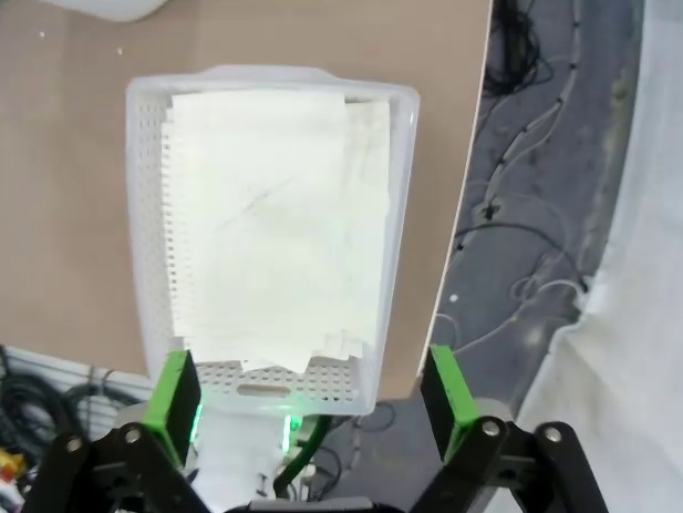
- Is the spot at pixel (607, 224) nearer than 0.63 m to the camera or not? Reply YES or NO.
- NO.
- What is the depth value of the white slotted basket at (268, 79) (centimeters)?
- ~26.0 cm.
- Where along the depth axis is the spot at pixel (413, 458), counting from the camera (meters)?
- ~1.690 m.
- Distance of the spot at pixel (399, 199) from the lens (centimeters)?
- ~29.9 cm.
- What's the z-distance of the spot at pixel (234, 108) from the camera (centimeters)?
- ~29.3 cm.
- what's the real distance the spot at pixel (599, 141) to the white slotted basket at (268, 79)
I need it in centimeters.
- ~142.5 cm.
